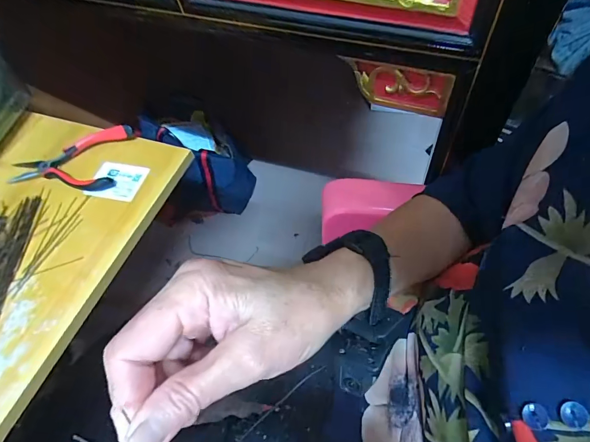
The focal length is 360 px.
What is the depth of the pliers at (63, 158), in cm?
42.5
